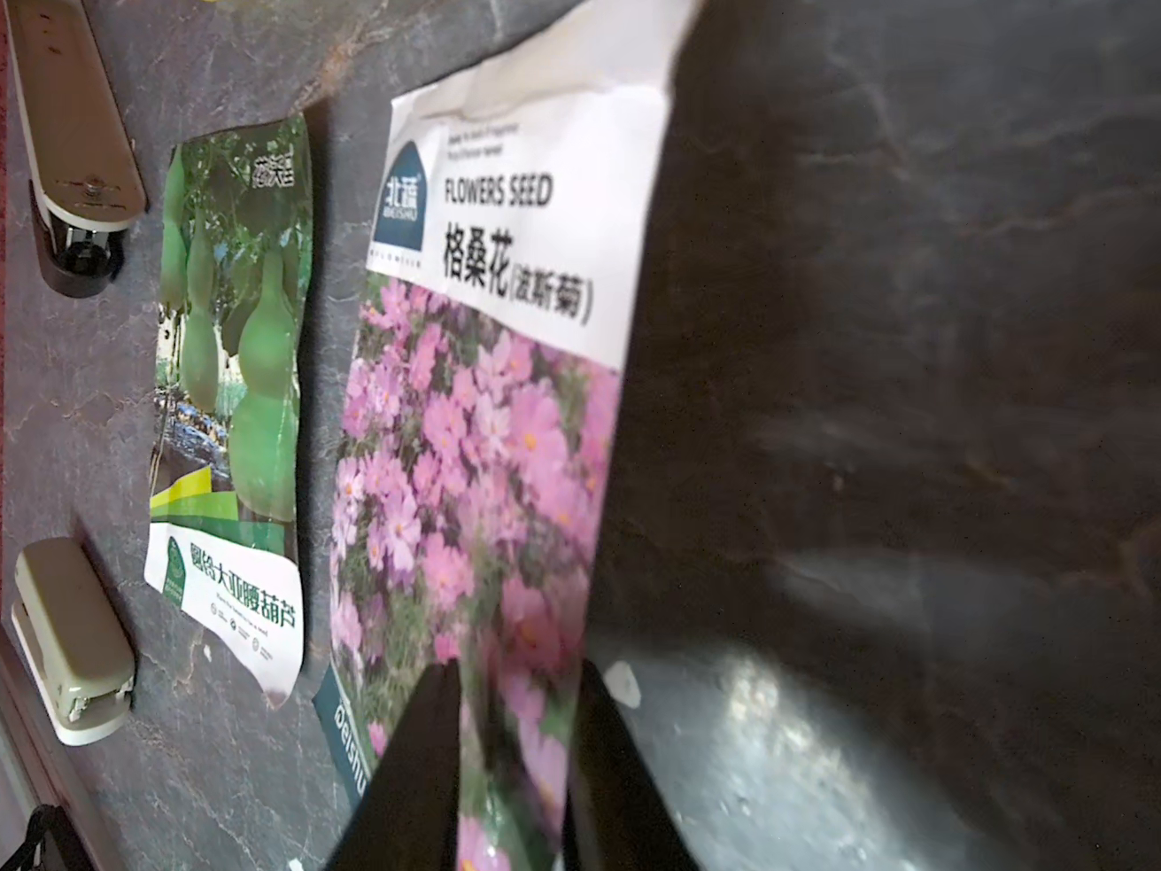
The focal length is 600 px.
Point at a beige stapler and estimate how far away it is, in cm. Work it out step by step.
Pixel: (71, 633)
Edge pixels: (31, 544), (111, 733)
Size in pixels = √((111 - 31)² + (733 - 544)²) = 205 px
True size ≈ 10.5 cm
Distance = focal length × true size / size in pixels = 600 × 10.5 / 205 = 30.7 cm
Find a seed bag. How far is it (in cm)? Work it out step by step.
Pixel: (236, 190)
Edge pixels: (223, 639), (234, 130)
Size in pixels = √((234 - 223)² + (639 - 130)²) = 509 px
True size ≈ 17.4 cm
Distance = focal length × true size / size in pixels = 600 × 17.4 / 509 = 20.5 cm
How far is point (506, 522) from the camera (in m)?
0.089
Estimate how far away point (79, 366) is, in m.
0.330
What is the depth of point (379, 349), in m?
0.139
